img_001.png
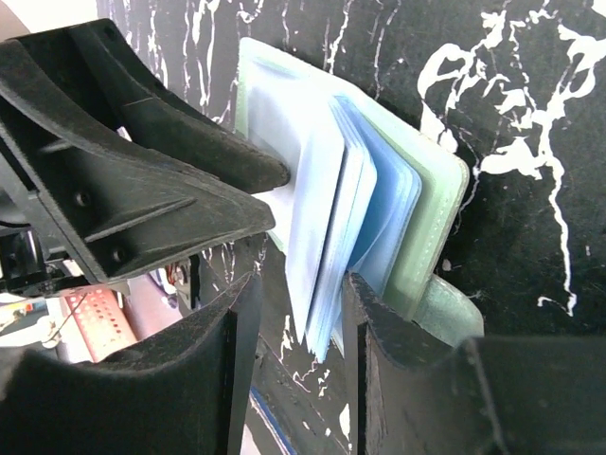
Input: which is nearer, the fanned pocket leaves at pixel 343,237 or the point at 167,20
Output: the fanned pocket leaves at pixel 343,237
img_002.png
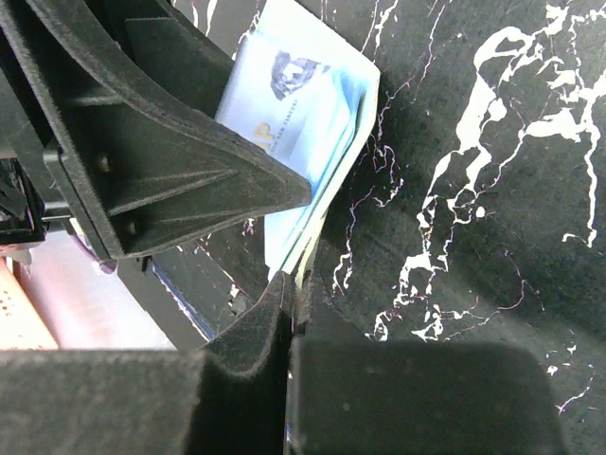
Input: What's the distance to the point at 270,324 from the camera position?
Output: 9 centimeters
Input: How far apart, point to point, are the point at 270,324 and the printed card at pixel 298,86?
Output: 12 centimeters
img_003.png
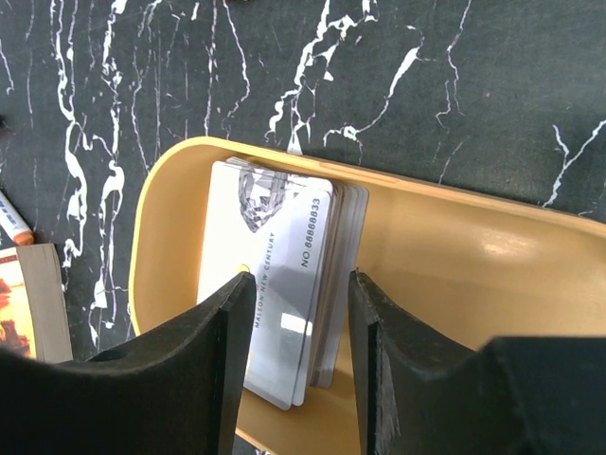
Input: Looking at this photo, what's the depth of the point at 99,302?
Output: 27 centimeters
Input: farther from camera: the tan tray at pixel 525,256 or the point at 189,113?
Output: the point at 189,113
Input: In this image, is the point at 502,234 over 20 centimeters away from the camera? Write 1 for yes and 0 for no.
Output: 0
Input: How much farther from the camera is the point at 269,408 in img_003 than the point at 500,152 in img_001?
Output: 4 centimeters
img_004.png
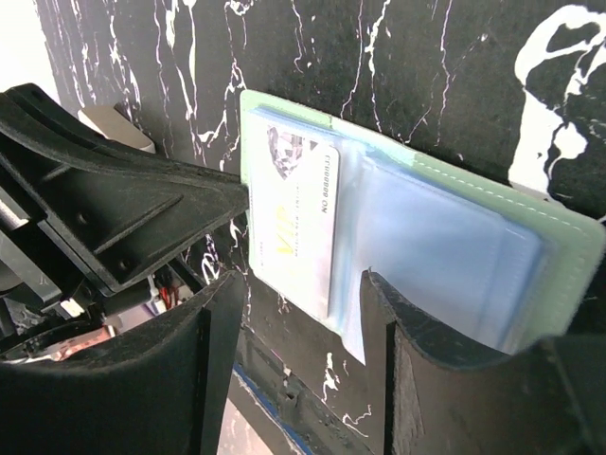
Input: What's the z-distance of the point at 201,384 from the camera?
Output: 10 centimeters
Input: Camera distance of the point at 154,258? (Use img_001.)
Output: 19 centimeters
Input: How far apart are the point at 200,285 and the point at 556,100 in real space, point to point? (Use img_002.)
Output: 29 centimeters
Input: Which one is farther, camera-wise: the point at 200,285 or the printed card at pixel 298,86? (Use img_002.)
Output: the point at 200,285
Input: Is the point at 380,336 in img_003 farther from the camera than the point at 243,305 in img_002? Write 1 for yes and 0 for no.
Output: 0
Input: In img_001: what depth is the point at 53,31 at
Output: 19 centimeters
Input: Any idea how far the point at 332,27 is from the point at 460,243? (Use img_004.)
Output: 9 centimeters
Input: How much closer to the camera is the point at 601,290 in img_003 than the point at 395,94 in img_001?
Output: 4 centimeters
